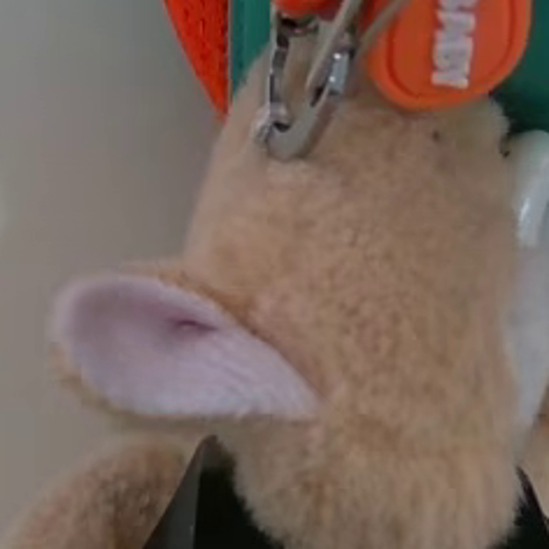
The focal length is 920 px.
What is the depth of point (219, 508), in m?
0.07
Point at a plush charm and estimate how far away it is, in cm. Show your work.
Location: (387, 312)
Edge pixels: (53, 339), (502, 537)
Apparent span = √((502 - 53)² + (537 - 339)²) = 491 px
True span ≈ 3.7 cm
Depth = focal length × true span / apparent span = 920 × 3.7 / 491 = 6.9 cm
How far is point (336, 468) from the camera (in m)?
0.07
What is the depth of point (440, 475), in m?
0.07
